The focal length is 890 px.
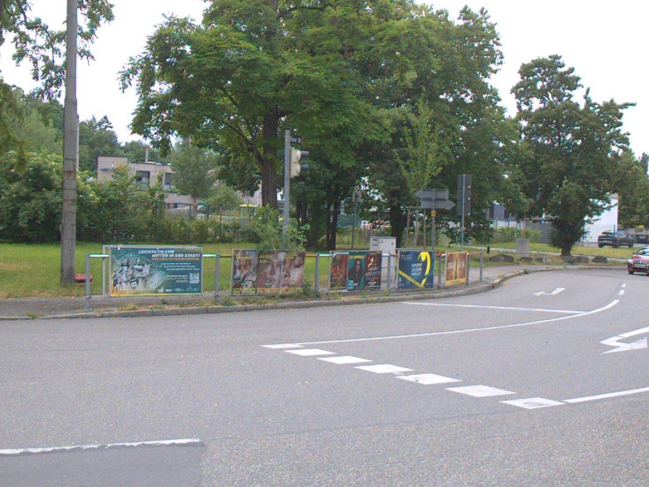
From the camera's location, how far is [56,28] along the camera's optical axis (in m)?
22.8

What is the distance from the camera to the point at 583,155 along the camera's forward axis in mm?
53797

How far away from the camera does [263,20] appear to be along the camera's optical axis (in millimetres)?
22999

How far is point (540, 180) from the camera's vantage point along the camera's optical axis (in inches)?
2137

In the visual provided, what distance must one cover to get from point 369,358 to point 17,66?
18.6 meters

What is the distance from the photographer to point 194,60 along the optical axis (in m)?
22.2

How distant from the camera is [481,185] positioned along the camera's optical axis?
4357cm

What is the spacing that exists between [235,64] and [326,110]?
287 centimetres

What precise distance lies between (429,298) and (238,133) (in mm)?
8339

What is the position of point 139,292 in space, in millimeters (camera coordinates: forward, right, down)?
(16917, -3538, 904)

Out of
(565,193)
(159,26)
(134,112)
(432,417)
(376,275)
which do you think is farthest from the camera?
(565,193)

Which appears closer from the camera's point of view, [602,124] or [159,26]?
[159,26]

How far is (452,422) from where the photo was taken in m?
7.15

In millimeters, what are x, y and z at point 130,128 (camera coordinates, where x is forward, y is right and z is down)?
(24181, -5354, -3020)

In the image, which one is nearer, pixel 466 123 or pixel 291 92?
pixel 291 92

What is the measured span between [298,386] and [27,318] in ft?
28.3

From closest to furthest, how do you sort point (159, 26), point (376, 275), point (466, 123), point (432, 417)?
point (432, 417) < point (376, 275) < point (159, 26) < point (466, 123)

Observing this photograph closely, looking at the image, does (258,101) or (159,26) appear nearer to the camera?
(159,26)

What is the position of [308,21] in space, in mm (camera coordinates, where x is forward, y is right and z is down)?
(24569, -448, -5870)

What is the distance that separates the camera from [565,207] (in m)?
53.4

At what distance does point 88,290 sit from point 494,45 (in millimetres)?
30919

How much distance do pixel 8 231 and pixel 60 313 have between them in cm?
2515

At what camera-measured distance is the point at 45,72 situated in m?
22.6
